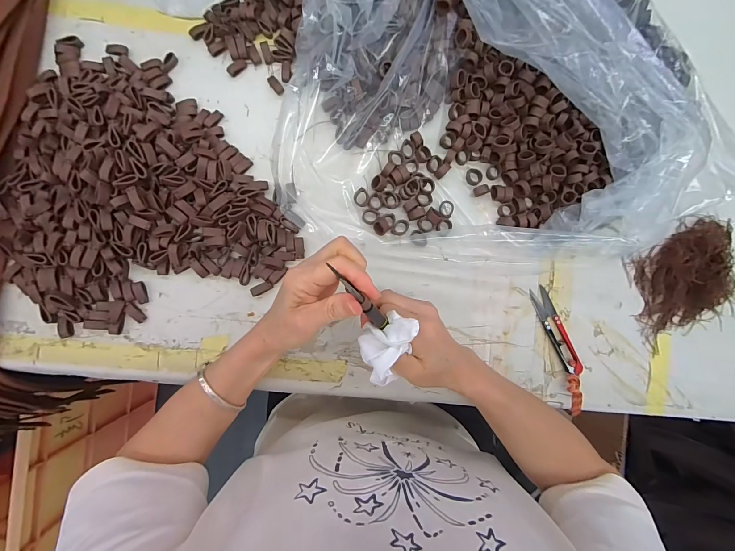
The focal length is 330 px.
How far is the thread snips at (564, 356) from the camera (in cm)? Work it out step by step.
Edges: (539, 286), (581, 410)
Real size ≈ 15.0 cm
Size in pixels = √((581 - 539)² + (410 - 286)²) = 131 px
Distance = focal length × real size / size in pixels = 330 × 15.0 / 131 = 37.8 cm
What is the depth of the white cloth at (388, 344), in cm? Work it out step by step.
Edges: (411, 318), (373, 383)
Real size ≈ 6.1 cm
Size in pixels = √((411 - 373)² + (383 - 318)²) = 75 px
Distance = focal length × real size / size in pixels = 330 × 6.1 / 75 = 26.8 cm
